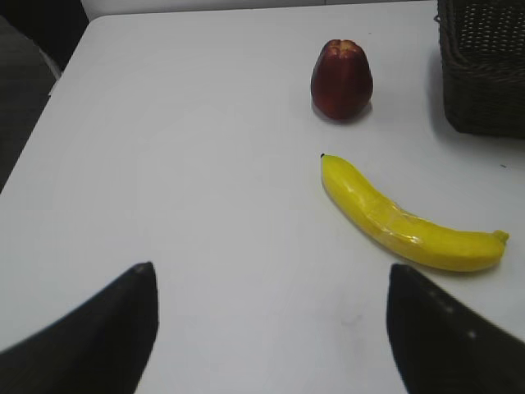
To approach the banana from its side facing toward the gripper, should you come in from the right or left, in the camera's view?

left

Coming at the banana from the side opposite the gripper: is that from the left or right in the image?

right

